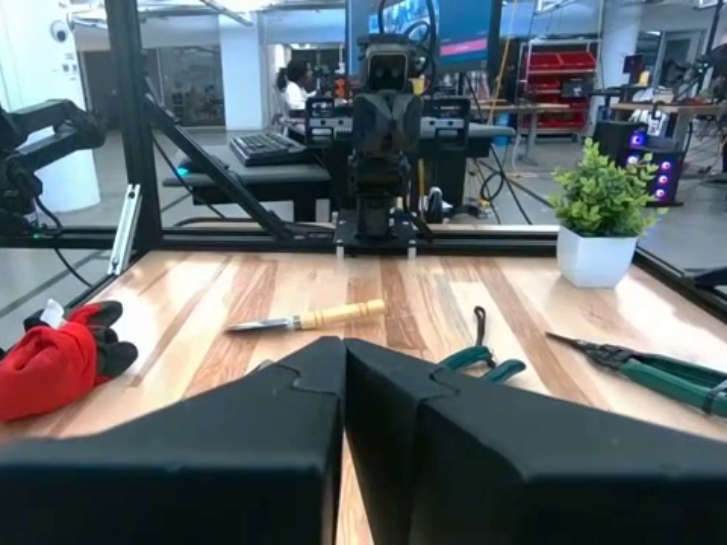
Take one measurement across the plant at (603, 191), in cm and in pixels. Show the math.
Actual span: about 9.4 cm
Edges: (602, 237), (605, 157)
Span in the image = sqrt((605 - 602)^2 + (237 - 157)^2) = 80 px
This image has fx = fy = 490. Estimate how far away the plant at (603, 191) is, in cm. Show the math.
Depth = focal length * actual span / span in the image = 490 * 9.4 / 80 = 57.6 cm
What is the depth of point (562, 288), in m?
0.615
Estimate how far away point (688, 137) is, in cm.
385.2
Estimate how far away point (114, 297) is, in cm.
62.3
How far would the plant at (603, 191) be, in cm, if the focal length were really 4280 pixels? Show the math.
Depth = focal length * actual span / span in the image = 4280 * 9.4 / 80 = 502.9 cm
